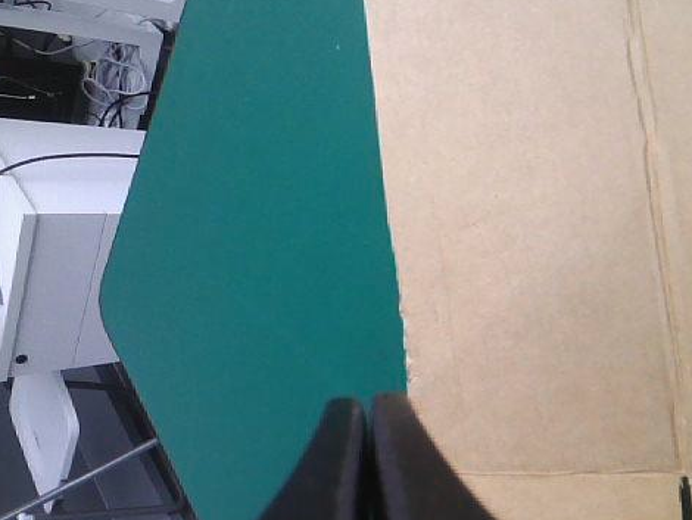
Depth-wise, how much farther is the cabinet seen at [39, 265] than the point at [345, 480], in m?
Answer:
Just about 1.376 m.
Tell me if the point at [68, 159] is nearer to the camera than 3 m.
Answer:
yep
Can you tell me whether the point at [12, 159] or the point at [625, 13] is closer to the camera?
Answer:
The nearer one is the point at [625, 13].
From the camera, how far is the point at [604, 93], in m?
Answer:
Around 0.261 m.
